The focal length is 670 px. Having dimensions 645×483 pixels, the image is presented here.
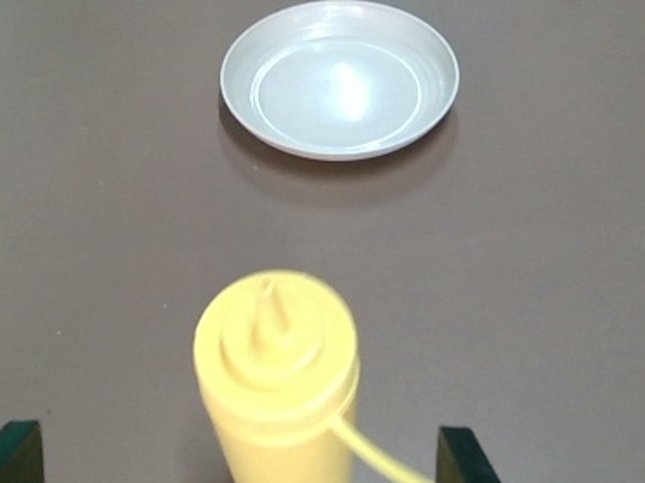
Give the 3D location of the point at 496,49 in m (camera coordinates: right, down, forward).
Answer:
(0.158, -0.175, 0.605)

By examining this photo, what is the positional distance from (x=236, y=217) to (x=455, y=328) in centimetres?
17.4

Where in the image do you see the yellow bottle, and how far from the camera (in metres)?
(278, 405), 0.234 metres

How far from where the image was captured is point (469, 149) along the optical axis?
0.53 m

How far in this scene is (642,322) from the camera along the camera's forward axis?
438mm

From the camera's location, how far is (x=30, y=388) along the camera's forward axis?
0.42 metres

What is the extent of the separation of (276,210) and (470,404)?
192 millimetres

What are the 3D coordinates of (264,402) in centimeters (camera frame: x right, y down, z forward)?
(-2.0, 5.5, 23.5)

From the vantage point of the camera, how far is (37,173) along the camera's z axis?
52.4cm

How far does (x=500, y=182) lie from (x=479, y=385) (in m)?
0.17

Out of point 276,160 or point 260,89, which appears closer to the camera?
point 276,160

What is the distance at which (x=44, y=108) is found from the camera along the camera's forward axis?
570 millimetres

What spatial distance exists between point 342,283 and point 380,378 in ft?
0.24

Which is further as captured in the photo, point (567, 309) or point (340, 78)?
point (340, 78)

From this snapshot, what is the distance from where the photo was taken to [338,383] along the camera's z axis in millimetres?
240

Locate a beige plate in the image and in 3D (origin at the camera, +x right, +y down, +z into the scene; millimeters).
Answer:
(338, 80), at (14, -140, 574)

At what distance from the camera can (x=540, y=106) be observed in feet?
1.84

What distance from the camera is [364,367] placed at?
0.42 m

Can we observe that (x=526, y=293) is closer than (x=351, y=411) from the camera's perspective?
No
